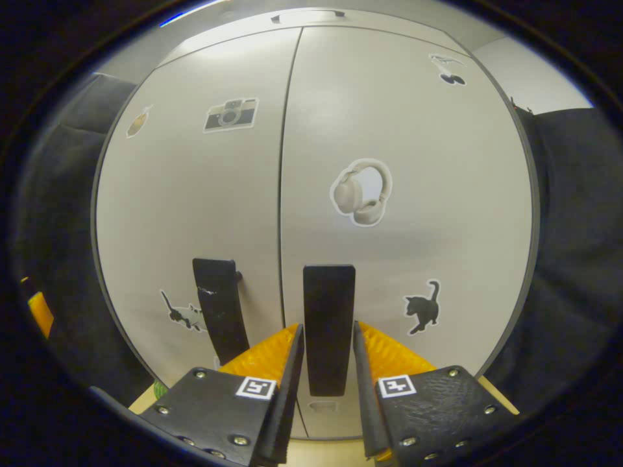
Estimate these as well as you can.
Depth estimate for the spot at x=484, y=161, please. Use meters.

0.128

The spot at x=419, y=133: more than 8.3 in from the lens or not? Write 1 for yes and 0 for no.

0

